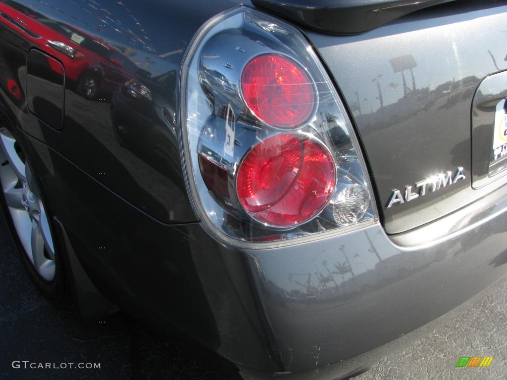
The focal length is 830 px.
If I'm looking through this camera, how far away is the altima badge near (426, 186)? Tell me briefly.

Depth: 1.6 m.

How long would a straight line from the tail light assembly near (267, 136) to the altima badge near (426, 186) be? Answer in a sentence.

I'd say 0.4 m.

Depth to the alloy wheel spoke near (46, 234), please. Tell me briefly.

2.1 m from the camera.

